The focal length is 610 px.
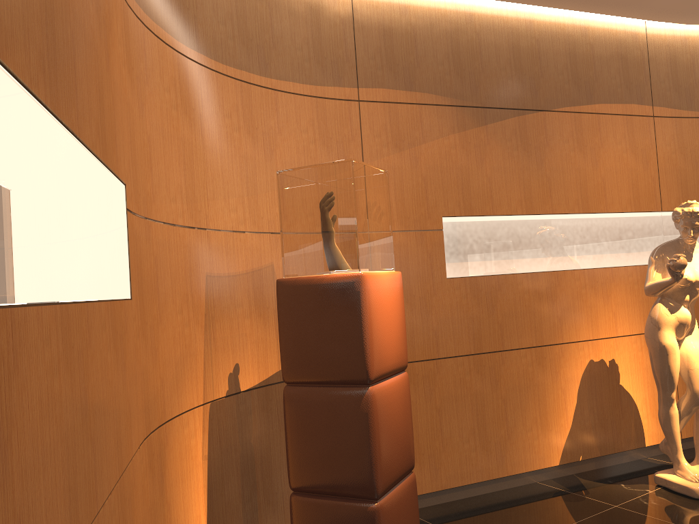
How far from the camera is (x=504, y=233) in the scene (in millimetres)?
4147

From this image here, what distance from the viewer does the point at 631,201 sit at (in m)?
4.58

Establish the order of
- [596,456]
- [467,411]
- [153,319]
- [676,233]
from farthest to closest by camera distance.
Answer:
[676,233] > [596,456] > [467,411] > [153,319]

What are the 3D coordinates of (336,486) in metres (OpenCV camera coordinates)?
(-0.05, 0.98, 2.63)

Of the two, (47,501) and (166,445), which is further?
(166,445)

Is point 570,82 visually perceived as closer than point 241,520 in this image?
No

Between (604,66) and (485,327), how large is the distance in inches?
87.6

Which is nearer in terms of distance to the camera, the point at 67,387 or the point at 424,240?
the point at 67,387

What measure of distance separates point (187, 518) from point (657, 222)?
3956mm

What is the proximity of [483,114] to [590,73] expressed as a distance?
103 centimetres

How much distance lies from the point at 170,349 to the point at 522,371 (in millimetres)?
2509

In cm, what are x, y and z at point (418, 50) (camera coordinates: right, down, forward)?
(46, -140, 398)

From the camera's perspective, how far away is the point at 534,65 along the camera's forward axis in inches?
170

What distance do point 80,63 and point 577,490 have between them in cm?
383

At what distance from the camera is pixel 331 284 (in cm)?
265

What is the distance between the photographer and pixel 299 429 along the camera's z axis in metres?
2.71

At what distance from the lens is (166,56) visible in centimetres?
275

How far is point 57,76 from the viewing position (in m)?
1.34

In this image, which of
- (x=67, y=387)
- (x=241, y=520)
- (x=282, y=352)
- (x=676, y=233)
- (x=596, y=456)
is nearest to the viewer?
(x=67, y=387)

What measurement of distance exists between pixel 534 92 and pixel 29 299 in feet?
13.0

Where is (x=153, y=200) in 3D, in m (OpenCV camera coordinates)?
(-0.81, -0.26, 2.52)

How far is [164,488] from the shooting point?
2.41 m

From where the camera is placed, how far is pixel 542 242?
426cm
